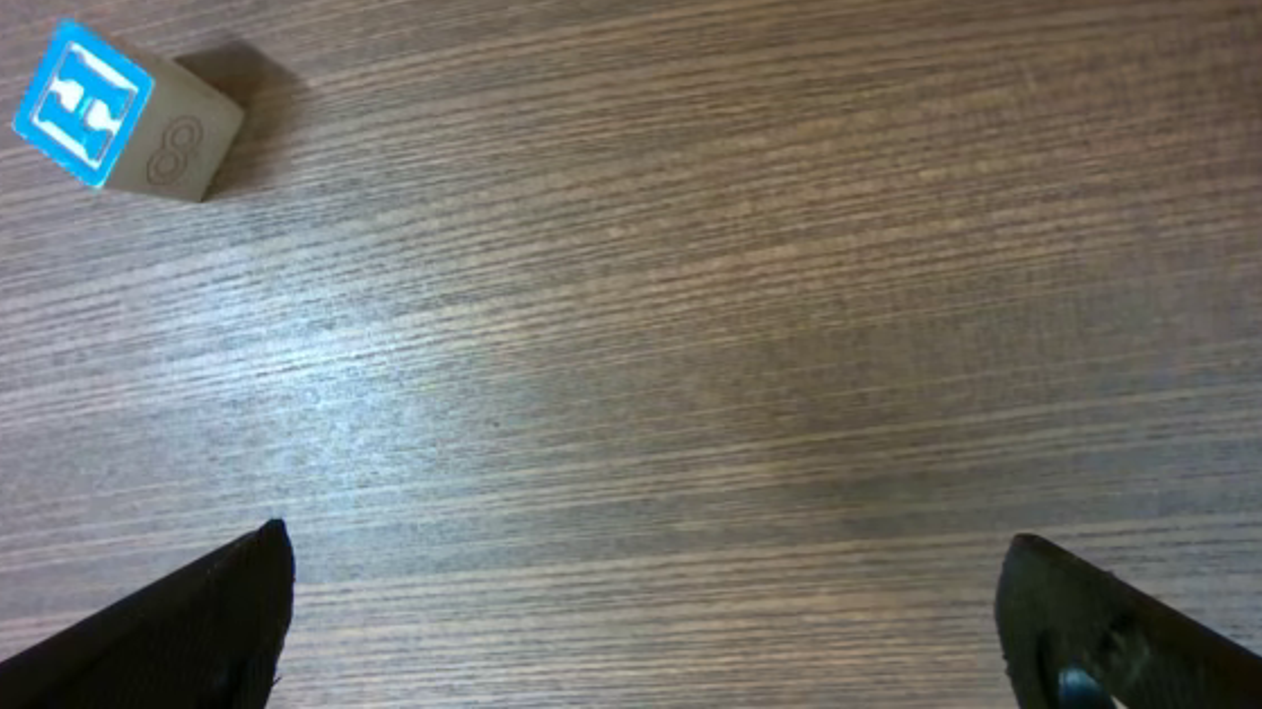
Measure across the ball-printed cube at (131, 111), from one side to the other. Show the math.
Physical span ≈ 3.4 cm
Opposite edges: (96, 186), (157, 57)
Span in pixels = √((157 - 96)² + (186 - 57)²) = 143 px
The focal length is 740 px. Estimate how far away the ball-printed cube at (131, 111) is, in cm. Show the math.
Depth = focal length × physical span / span in pixels = 740 × 3.4 / 143 = 17.6 cm
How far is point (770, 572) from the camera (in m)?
0.175
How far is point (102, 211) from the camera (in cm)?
20.7
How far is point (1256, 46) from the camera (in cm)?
15.6
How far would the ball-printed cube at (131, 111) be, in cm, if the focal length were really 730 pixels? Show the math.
Depth = focal length × physical span / span in pixels = 730 × 3.4 / 143 = 17.4 cm
